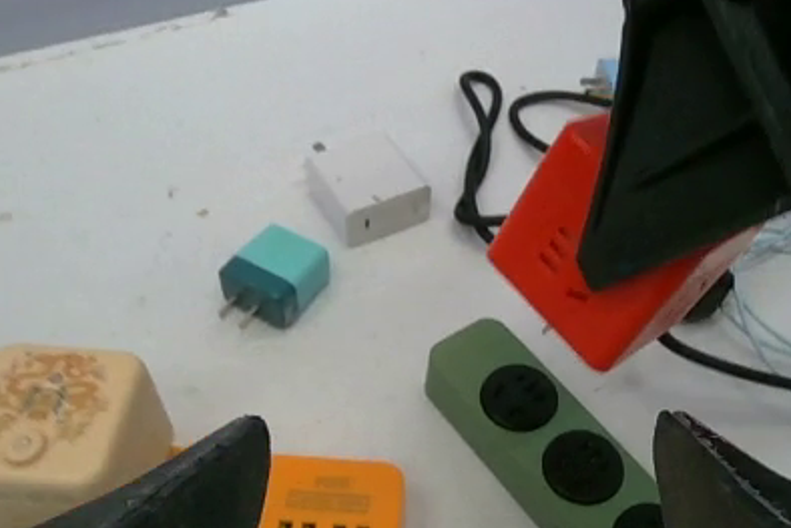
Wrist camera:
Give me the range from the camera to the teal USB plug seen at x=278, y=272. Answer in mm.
401 millimeters
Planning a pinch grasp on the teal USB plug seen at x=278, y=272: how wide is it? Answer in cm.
4.4 centimeters
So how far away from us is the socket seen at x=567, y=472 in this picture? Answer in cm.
34.4 centimeters
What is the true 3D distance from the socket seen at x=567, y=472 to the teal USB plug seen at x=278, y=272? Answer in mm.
179 millimeters
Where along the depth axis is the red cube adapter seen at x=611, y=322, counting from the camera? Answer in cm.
23.8 centimeters
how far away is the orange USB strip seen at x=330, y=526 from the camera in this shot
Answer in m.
0.316 meters
